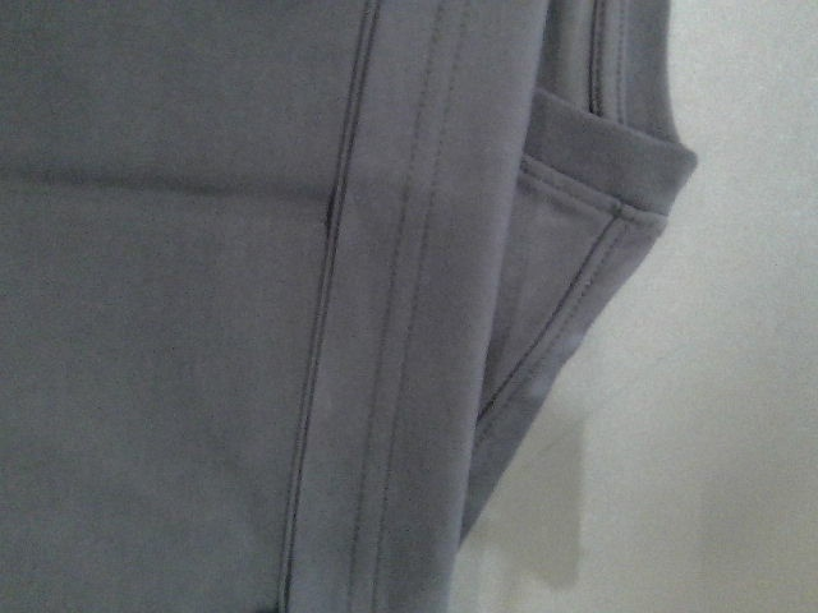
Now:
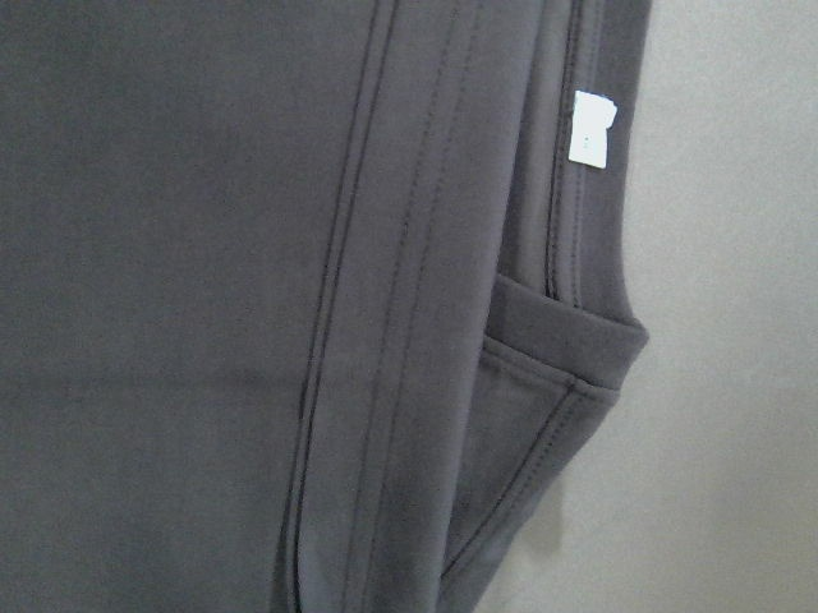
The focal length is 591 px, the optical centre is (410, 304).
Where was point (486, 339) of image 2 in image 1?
[526, 156]
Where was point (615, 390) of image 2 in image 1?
[664, 215]
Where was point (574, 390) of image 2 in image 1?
[620, 215]
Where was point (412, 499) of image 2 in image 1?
[445, 324]
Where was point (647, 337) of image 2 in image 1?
[696, 161]
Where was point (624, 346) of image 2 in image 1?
[672, 168]
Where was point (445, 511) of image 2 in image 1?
[481, 340]
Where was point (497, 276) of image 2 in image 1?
[537, 88]
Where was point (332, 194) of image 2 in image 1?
out of view
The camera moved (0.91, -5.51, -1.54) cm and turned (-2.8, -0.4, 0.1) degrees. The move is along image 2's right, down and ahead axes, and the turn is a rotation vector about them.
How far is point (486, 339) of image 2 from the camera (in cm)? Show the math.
Match in image 1: (526, 156)
Lens distortion: small
Corrected for the turn = (526, 156) rotated by (2.8, 0.4, -0.1) degrees = (532, 124)
Parallax in y = 124 − 339 = -215 px
Pixels from centre = 124 − 304 = -180 px
Depth = (focal length × move down − pixels from centre × move ahead) / parallax = (591 × (-5.51) − (-180) × (-1.54)) / (-215) = (-3256.41 − 277.2) / (-215) = -3533.61 / (-215) = 16.4 cm
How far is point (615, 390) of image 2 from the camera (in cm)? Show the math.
Match in image 1: (664, 215)
Lens distortion: small
Corrected for the turn = (664, 215) rotated by (2.8, 0.4, -0.1) degrees = (671, 184)
Parallax in y = 184 − 390 = -206 px
Pixels from centre = 184 − 304 = -120 px
Depth = (focal length × move down − pixels from centre × move ahead) / parallax = (591 × (-5.51) − (-120) × (-1.54)) / (-206) = (-3256.41 − 184.8) / (-206) = -3441.21 / (-206) = 16.7 cm
